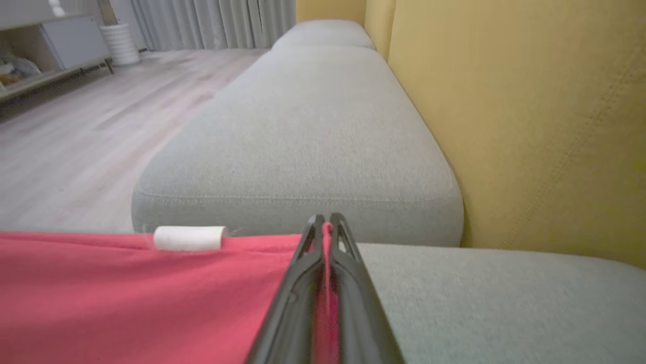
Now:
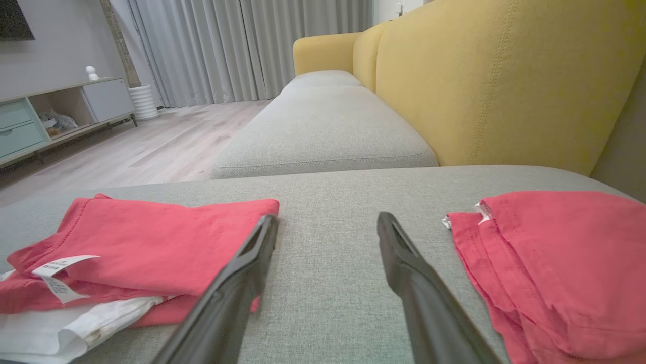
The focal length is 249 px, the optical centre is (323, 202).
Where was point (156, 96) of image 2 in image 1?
[137, 36]
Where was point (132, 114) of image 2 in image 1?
[107, 59]
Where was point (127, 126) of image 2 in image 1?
[103, 72]
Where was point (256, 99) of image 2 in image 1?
[252, 47]
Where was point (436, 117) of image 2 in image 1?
[472, 134]
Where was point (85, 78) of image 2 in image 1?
[49, 11]
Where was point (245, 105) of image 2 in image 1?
[238, 54]
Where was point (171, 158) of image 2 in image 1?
[140, 122]
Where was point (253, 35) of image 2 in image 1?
out of view
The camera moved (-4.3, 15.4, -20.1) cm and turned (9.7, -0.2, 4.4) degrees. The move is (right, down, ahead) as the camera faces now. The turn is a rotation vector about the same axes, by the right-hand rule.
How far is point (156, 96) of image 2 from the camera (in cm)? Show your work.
In image 1: (137, 36)
Lens distortion: too large to triangulate
Depth by eye ≈ 340.6 cm
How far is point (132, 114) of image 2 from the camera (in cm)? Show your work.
In image 1: (107, 59)
Lens distortion: too large to triangulate
Depth by eye ≈ 255.3 cm
